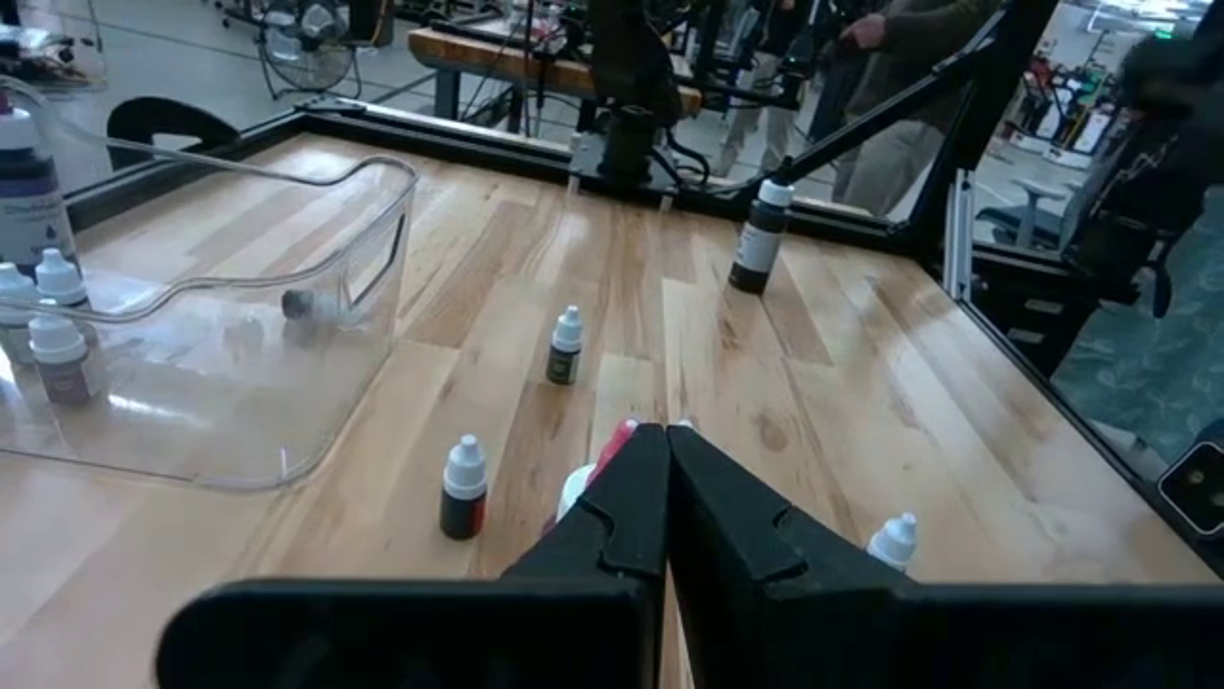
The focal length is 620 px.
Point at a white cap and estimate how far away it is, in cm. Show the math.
Position in the image: (465, 460)
Edges: (464, 437), (464, 498)
Size in pixels = 498 - 437 = 61 px
Physical size ≈ 2.5 cm
Depth = focal length × physical size / size in pixels = 620 × 2.5 / 61 = 25.4 cm
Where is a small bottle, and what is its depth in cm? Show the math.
Position in the image: (762, 230)
Edges: (743, 289), (779, 184)
Size in pixels = √((779 - 743)² + (289 - 184)²) = 111 px
Physical size ≈ 9.4 cm
Depth = focal length × physical size / size in pixels = 620 × 9.4 / 111 = 52.5 cm
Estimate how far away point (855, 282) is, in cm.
63.1
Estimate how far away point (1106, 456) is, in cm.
42.5
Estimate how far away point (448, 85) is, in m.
1.593
